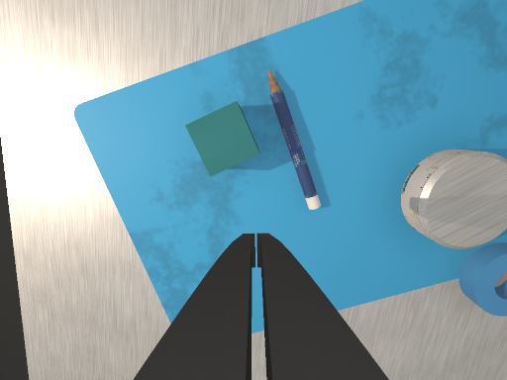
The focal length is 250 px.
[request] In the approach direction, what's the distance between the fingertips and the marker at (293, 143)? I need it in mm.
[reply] Approximately 105 millimeters.
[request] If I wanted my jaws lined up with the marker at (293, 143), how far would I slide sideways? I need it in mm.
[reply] Right by 34 millimeters.
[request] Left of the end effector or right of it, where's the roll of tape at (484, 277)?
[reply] Right.
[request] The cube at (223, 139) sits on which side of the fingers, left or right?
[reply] Left.
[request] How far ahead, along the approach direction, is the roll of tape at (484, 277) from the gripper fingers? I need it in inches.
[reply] Approximately 3.9 inches.
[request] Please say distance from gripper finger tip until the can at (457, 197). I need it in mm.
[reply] Approximately 185 millimeters.
